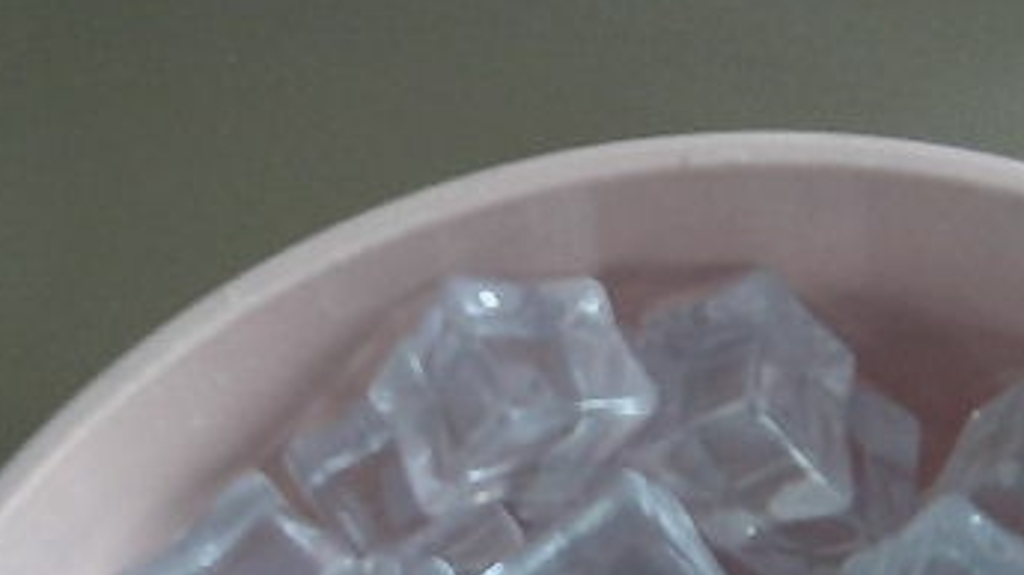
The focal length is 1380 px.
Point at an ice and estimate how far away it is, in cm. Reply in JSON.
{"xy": [519, 385], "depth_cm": 16.0}
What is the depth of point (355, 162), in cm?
23.8
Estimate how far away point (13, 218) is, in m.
0.240
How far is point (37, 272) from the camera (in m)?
0.239
